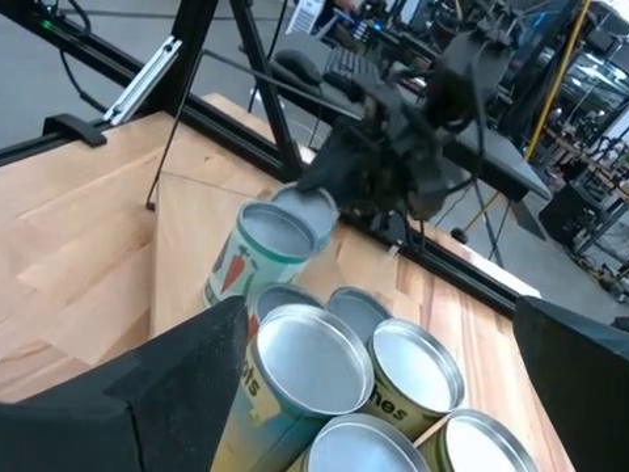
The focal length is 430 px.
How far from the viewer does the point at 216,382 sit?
8.6 cm

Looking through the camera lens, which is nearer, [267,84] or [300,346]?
[300,346]

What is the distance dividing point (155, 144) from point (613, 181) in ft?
14.148

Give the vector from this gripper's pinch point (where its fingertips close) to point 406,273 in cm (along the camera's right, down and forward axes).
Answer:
(12.0, 3.7, 52.0)

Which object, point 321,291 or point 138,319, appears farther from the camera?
point 321,291

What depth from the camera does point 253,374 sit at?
0.207 meters

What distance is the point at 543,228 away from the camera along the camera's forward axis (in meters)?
4.035

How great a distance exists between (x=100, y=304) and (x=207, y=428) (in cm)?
30.9

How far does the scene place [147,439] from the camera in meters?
0.062

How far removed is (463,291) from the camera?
67.2 cm

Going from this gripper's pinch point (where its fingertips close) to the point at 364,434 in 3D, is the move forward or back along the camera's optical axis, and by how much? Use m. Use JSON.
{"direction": "forward", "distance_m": 0.084}

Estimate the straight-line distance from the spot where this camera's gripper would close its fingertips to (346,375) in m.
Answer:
0.121

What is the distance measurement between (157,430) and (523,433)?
1.748 ft

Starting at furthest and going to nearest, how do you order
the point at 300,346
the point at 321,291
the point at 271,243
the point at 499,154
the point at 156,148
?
the point at 499,154
the point at 156,148
the point at 321,291
the point at 271,243
the point at 300,346

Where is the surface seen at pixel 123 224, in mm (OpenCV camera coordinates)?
(-186, -11, 432)

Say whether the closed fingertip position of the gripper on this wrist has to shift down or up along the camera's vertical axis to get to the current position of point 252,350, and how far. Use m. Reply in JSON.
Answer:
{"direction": "down", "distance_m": 0.037}

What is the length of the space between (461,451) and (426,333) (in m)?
0.080

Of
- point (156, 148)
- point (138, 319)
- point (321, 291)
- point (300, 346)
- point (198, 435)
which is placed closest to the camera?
point (198, 435)

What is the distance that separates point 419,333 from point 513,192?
79.6cm

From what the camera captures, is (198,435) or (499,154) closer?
(198,435)

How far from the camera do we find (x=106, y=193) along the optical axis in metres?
0.454

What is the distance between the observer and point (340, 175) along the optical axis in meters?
0.402

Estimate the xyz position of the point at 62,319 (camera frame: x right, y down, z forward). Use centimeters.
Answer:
(-18.6, 6.2, 32.9)

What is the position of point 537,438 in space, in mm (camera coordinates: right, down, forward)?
(266, 241, 482)

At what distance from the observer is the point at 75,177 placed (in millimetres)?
451

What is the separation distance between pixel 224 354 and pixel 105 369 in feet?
0.080

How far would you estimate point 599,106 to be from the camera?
12.936ft
